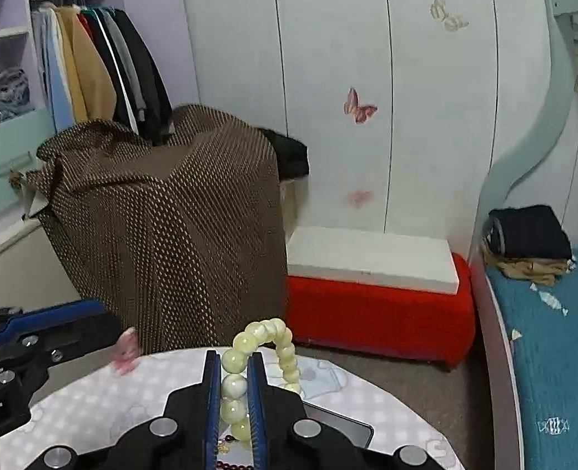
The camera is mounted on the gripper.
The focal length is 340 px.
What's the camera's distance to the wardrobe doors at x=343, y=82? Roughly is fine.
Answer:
1.14 m
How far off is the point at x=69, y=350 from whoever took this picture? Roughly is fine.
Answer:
0.11 m
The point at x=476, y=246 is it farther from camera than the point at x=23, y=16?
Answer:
yes
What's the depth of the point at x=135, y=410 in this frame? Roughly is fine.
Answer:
0.32 m
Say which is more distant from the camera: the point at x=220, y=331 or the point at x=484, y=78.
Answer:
the point at x=484, y=78
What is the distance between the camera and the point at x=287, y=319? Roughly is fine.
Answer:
1.22 m
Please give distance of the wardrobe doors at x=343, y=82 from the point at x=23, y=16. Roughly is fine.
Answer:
1.09 m
